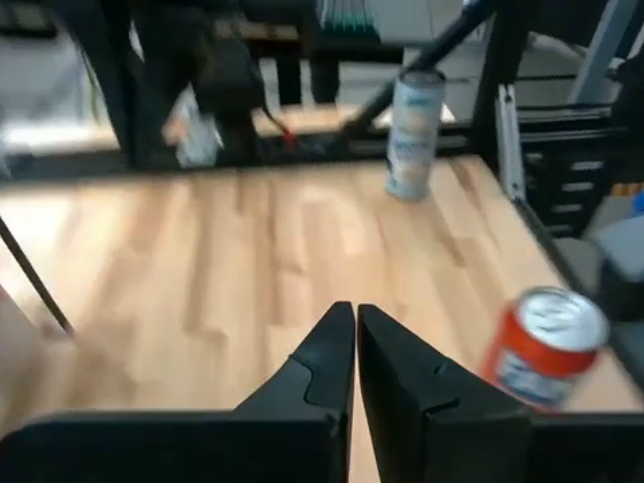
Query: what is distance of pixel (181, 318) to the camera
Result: 0.442 m
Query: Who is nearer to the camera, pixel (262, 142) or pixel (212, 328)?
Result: Pixel (212, 328)
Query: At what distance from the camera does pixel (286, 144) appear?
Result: 0.641 m
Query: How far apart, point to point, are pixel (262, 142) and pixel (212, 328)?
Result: 0.314 m
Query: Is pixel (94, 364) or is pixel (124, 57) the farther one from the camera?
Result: Pixel (94, 364)
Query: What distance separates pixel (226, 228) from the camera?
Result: 0.543 m
